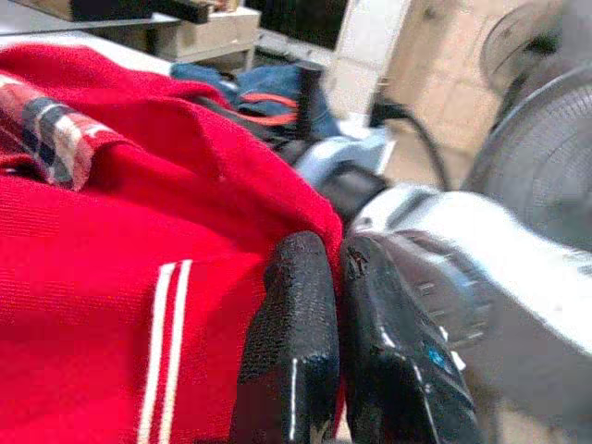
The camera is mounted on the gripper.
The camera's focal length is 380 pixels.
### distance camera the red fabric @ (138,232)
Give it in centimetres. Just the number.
11.6

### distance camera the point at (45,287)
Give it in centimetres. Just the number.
9.8

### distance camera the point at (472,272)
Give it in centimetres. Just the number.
13.6

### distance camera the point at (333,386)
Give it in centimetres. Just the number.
6.1

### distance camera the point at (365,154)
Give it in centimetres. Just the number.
19.9

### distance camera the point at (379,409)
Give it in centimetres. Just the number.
6.0

